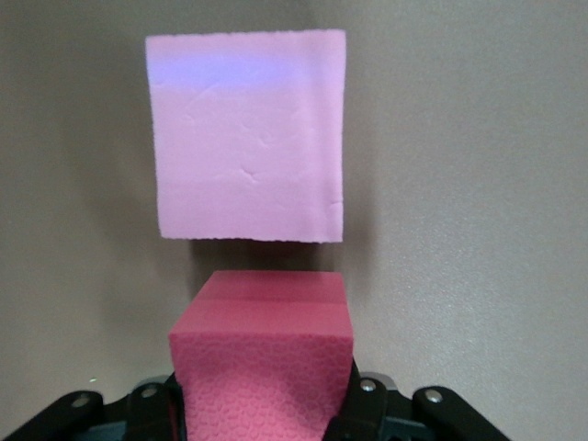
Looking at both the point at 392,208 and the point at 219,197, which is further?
the point at 392,208

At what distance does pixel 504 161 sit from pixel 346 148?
0.07 meters

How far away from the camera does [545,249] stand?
162 millimetres

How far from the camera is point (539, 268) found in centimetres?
16.4

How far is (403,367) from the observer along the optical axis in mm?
182

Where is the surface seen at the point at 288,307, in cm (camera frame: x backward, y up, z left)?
(-13.2, -3.2, 0.3)

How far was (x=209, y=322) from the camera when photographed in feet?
0.39

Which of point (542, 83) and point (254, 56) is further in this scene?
point (542, 83)

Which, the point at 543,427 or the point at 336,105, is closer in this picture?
the point at 336,105

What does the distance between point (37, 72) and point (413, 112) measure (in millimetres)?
185

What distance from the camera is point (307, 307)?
0.434ft

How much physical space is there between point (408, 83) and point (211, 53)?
9.0cm

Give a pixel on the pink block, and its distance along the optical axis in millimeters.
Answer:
(245, 139), 111 millimeters

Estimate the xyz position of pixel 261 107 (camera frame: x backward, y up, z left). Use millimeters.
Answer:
(-109, 35, 11)

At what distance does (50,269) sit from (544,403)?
27.1 centimetres

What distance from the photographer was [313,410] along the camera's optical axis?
4.63 inches

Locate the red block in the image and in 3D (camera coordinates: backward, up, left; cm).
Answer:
[261,354], at (-11.4, -4.3, 1.1)

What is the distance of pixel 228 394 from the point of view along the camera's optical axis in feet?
0.39

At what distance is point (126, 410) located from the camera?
0.11 metres
